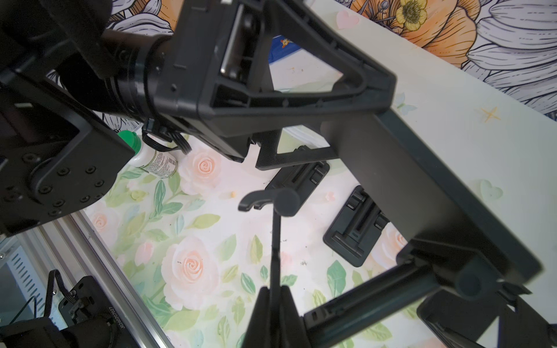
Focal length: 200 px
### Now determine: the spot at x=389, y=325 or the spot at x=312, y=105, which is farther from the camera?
The spot at x=389, y=325

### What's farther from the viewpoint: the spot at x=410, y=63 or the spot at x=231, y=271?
The spot at x=410, y=63

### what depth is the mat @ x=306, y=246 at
Approximately 34 centimeters

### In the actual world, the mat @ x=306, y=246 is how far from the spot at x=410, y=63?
Approximately 40 centimeters

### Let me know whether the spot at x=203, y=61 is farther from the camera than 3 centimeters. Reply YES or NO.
YES

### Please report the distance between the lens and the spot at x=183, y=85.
Approximately 8 centimeters

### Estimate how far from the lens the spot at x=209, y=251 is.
Approximately 35 centimeters

